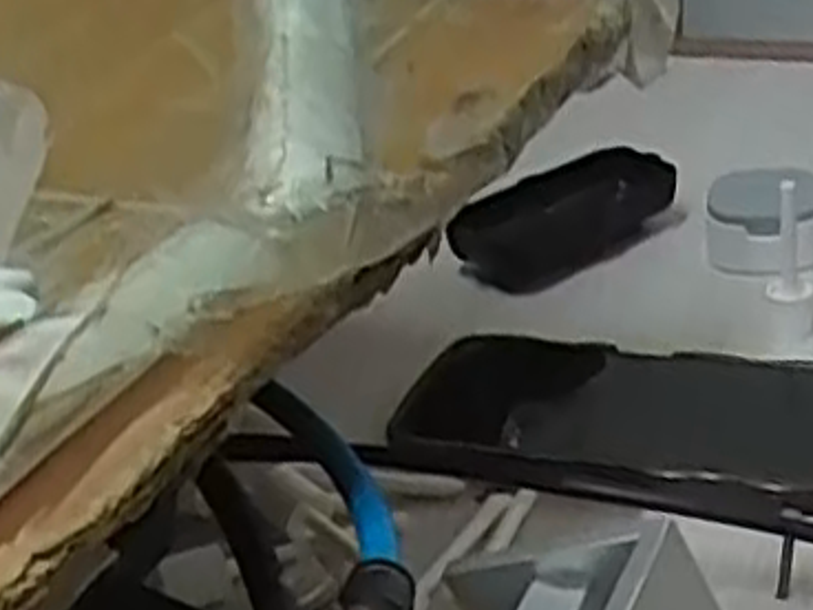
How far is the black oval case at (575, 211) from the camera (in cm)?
63.4
